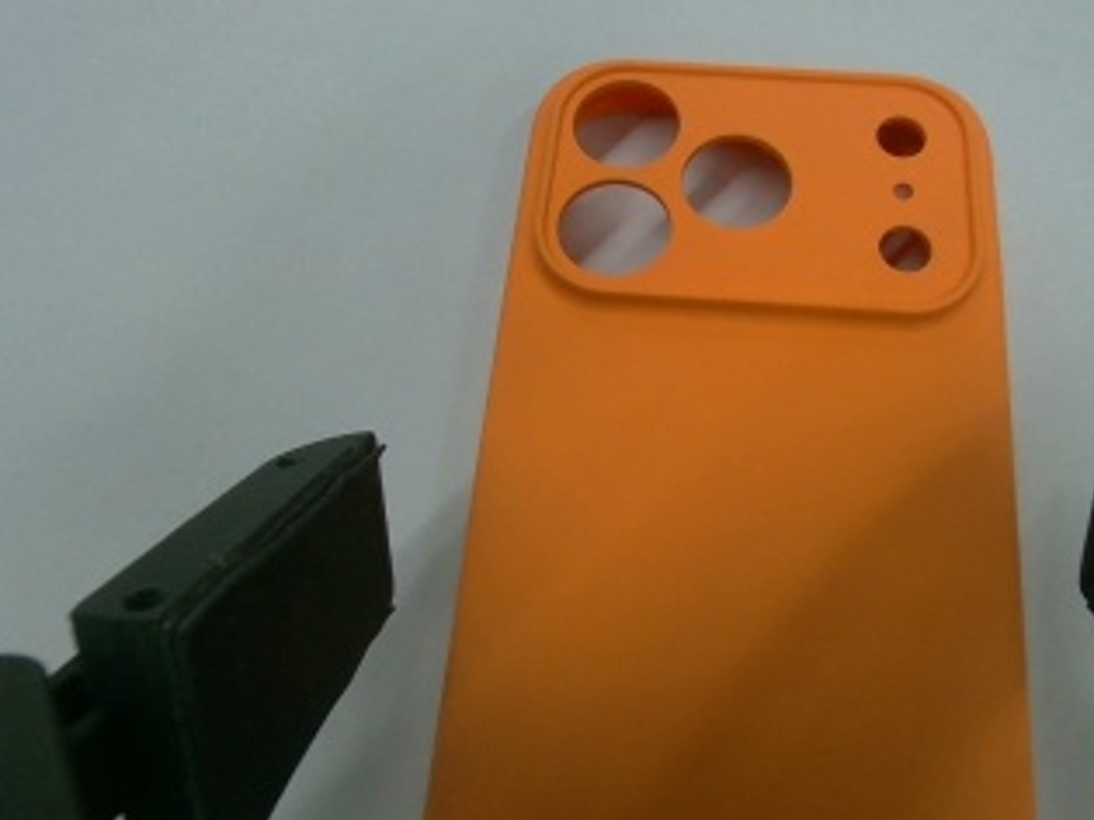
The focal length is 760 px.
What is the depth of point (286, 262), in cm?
13.0
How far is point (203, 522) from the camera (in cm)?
6.8
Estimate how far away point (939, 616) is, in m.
0.098
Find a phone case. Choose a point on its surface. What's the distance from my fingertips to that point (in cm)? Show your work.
Where the fingertips would meet: pixel (721, 467), depth ≈ 11.4 cm
Phone case: pixel (734, 668), depth ≈ 9.7 cm
Forward = object depth − fingertip depth = 9.7 − 11.4 = -1.7 cm
Right of the fingertips ≈ 0.0 cm
Down from the fingertips ≈ 2.5 cm
Total distance = √(forward² + right² + down²) = √((-1.7)² + 0.0² + 2.5²) = 3.0 cm
